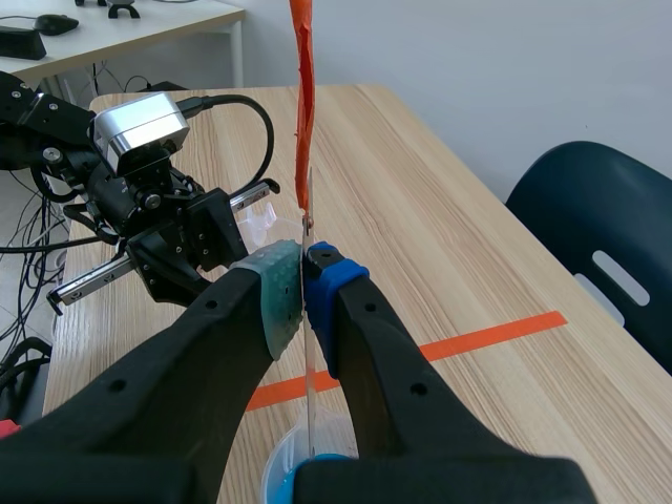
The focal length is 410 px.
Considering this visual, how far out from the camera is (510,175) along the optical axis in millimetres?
1067

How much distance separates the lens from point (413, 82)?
1.052m

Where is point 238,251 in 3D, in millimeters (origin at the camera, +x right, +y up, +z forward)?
(-67, -1, 264)

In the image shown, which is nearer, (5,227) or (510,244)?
(510,244)

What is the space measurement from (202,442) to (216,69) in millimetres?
1380

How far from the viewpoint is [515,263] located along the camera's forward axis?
535mm

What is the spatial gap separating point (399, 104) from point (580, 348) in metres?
0.588

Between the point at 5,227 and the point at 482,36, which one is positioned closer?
the point at 482,36

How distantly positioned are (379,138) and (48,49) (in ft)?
2.465

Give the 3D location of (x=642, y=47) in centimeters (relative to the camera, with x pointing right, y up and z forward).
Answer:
(58.4, 39.5, 79.1)

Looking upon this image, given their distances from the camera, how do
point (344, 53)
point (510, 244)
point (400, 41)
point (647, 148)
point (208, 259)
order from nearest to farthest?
point (208, 259), point (510, 244), point (647, 148), point (400, 41), point (344, 53)

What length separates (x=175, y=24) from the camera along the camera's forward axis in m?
1.056

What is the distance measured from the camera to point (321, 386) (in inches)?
15.19

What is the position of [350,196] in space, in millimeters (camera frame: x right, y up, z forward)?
(11, 77, 603)

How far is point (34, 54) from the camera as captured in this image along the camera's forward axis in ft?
2.739

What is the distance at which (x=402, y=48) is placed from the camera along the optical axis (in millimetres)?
1011

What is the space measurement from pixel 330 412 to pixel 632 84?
902mm

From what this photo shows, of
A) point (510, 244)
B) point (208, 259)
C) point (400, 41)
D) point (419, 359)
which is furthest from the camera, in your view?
point (400, 41)

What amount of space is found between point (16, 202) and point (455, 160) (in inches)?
62.99

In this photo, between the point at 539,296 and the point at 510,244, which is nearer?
the point at 539,296

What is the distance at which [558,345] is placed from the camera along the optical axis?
446 mm

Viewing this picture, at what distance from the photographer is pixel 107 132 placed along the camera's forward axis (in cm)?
19.9

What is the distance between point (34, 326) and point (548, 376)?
1.336 meters
